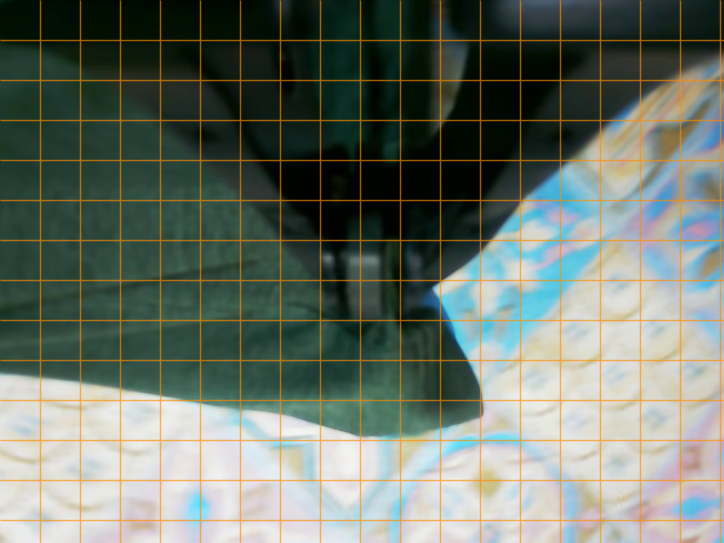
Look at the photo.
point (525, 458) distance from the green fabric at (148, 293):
17 cm.
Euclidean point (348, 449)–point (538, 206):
14 cm.
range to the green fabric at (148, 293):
16 cm.
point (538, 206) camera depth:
18 cm.
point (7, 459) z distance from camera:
17 cm.
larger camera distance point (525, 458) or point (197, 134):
Point (525, 458).
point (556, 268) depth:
18 cm.
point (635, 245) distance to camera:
19 cm.
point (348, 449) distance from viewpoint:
18 cm.
